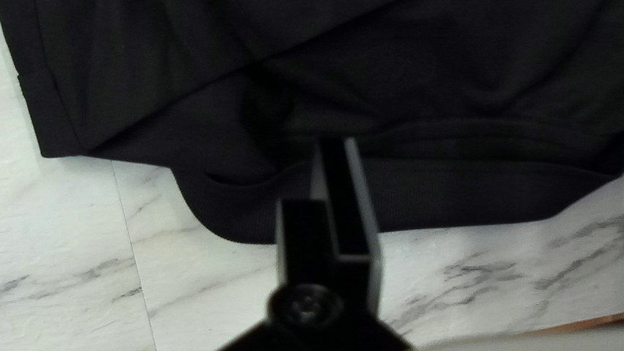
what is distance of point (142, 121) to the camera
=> Around 285 mm.
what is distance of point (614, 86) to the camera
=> Around 342 mm.
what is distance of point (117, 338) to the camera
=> Around 361 mm.
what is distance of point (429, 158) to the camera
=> Around 343 mm.
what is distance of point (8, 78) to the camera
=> Around 301 mm.
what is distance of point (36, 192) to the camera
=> Around 323 mm.
